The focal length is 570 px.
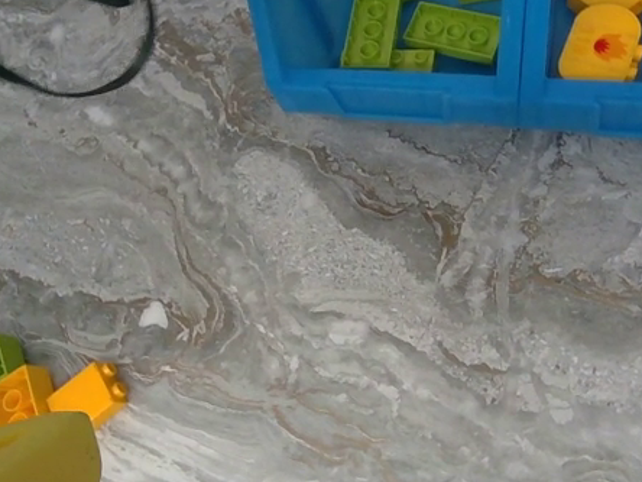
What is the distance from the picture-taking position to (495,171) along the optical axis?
0.344 metres

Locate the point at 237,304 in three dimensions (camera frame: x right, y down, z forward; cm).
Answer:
(-5.2, 4.0, 36.9)

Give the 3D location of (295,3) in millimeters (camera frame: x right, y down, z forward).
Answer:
(-15, -147, 345)

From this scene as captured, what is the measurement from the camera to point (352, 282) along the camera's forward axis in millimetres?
350

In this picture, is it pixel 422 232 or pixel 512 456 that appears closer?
pixel 512 456

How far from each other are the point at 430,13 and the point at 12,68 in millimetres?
368

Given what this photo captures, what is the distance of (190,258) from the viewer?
39.1 cm

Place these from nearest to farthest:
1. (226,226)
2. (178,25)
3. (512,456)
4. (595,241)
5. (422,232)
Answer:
(512,456)
(595,241)
(422,232)
(226,226)
(178,25)

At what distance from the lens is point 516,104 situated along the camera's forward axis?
0.982ft

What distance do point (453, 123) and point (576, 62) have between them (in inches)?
3.30

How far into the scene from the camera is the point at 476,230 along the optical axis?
33.6cm

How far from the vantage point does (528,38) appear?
0.272 m

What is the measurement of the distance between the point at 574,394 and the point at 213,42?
36.1 centimetres

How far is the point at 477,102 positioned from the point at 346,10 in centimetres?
15.2

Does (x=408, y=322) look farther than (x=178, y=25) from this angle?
No

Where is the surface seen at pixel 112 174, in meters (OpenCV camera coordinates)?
(-0.156, -0.050, 0.436)

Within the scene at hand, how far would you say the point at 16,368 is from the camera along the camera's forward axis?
1.279 ft

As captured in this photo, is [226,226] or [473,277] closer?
[473,277]

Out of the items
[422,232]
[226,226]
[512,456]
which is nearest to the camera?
[512,456]

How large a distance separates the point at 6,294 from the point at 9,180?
3.81 inches

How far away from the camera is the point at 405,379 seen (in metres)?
0.321

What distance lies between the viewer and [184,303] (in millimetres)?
381

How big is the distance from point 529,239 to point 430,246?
0.059 meters
